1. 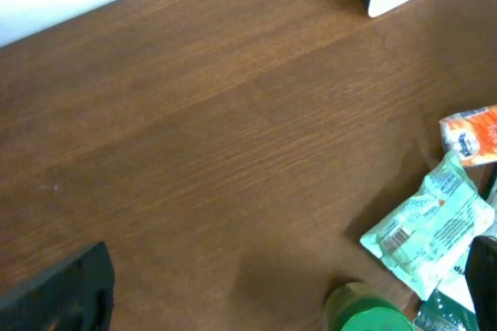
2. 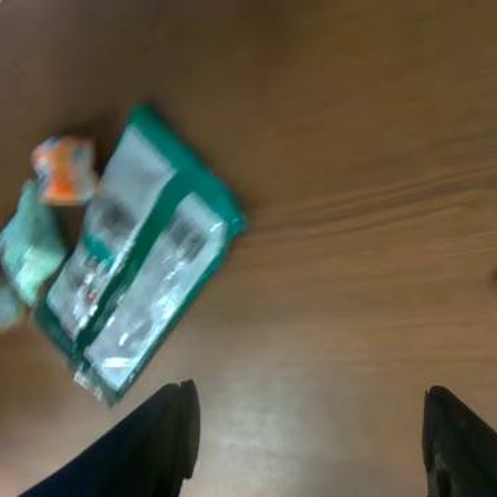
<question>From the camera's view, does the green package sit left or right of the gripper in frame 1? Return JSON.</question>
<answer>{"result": "right"}</answer>
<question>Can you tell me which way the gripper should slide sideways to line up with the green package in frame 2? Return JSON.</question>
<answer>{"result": "left"}</answer>
